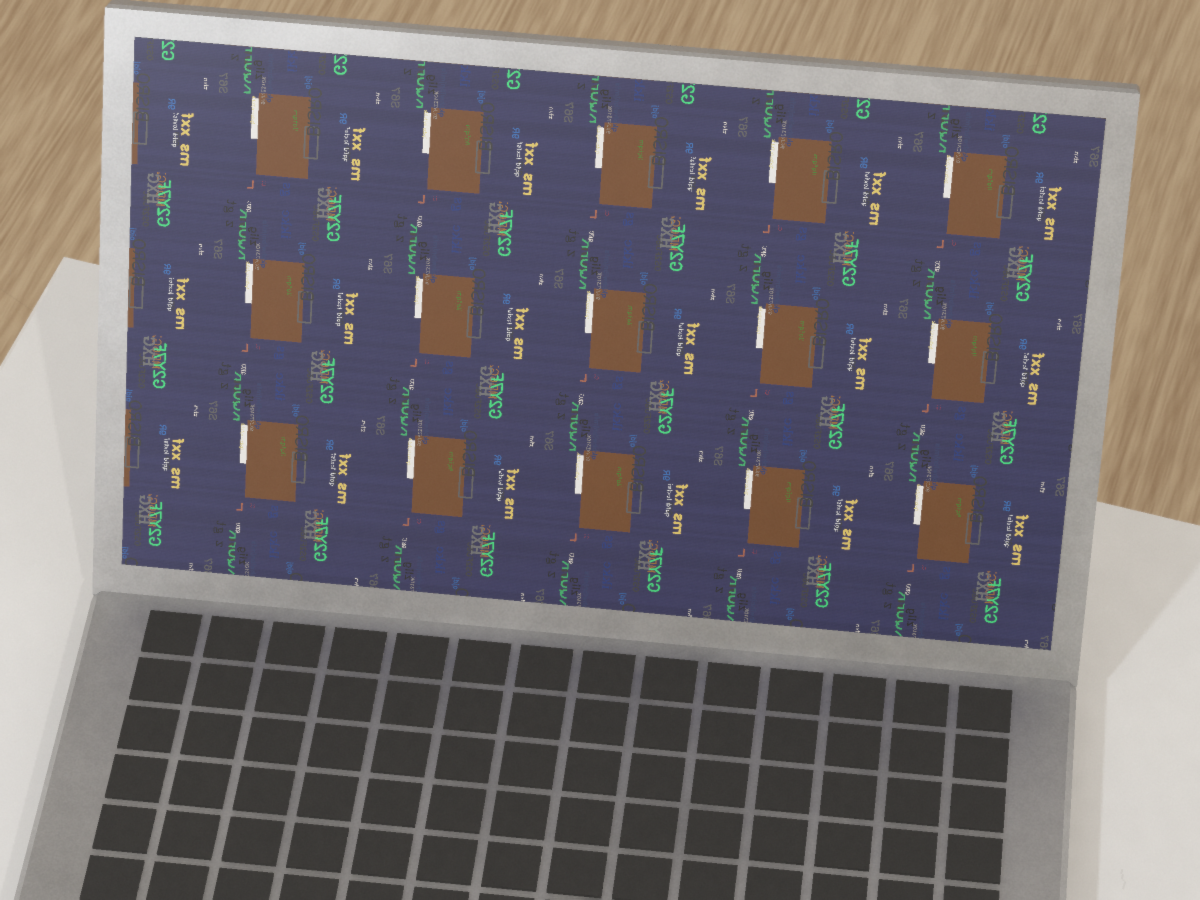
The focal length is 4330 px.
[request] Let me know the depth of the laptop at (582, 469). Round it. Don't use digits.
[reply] Four feet.
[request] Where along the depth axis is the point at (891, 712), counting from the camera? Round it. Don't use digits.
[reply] Four feet.
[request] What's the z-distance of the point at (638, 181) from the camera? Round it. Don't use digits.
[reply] Four feet.
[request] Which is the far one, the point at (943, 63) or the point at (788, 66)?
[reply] The point at (943, 63).
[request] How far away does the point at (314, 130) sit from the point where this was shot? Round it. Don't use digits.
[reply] Four feet.
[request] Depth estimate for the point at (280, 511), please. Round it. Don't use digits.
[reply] Four feet.
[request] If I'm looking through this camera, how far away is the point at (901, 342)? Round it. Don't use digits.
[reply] Four feet.
